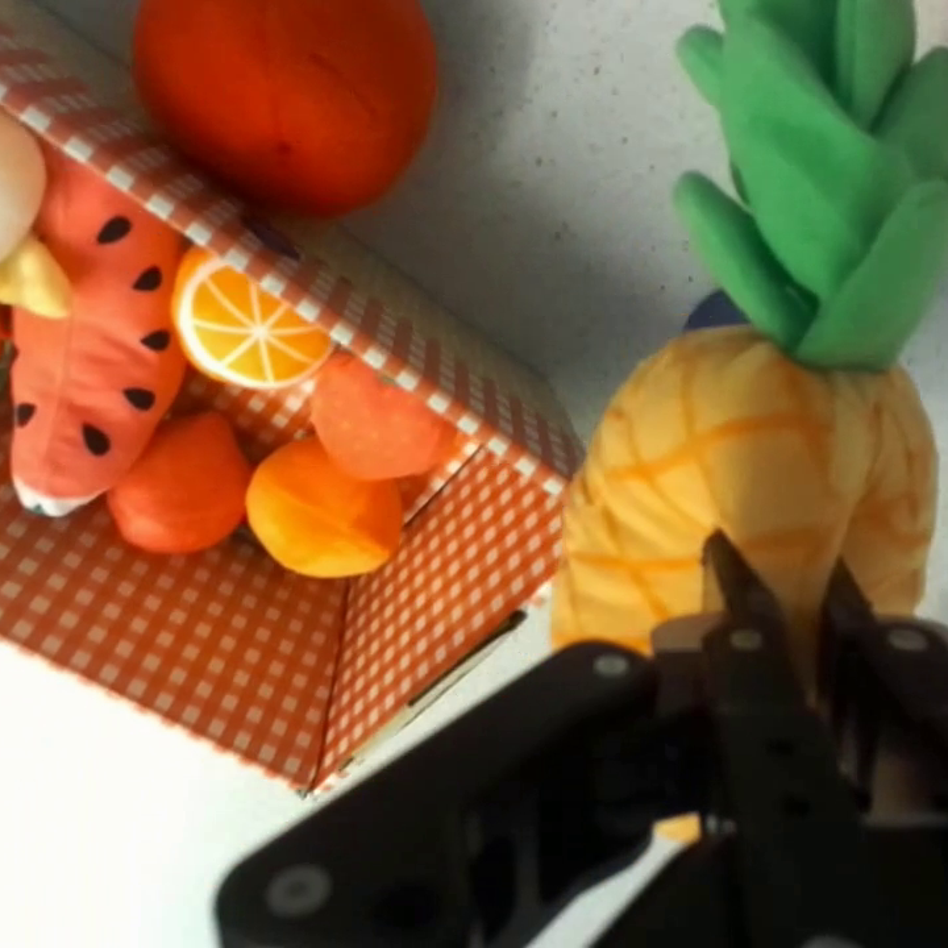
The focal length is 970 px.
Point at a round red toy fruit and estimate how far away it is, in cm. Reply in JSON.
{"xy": [287, 83], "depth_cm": 24.5}
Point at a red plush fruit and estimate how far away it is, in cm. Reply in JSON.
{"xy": [387, 439], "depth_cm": 32.5}
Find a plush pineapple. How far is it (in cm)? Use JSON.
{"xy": [761, 443], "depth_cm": 15.8}
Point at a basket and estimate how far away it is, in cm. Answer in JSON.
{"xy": [263, 656], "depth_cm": 37.9}
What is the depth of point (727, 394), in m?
0.163
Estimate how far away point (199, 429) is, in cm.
35.5
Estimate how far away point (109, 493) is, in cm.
34.1
